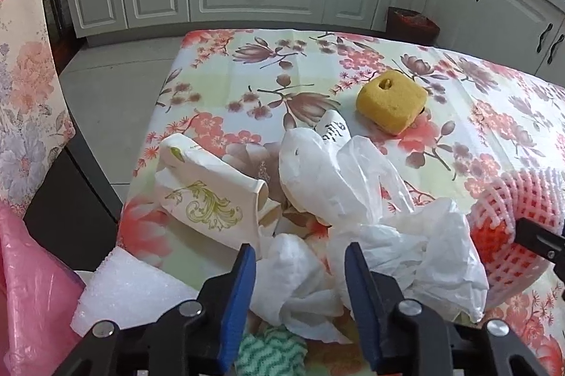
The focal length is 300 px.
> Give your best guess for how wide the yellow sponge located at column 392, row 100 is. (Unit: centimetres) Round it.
6 centimetres.
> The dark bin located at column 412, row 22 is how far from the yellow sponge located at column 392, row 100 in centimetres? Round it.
138 centimetres.
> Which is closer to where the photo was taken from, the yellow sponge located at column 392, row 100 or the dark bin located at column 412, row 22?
The yellow sponge.
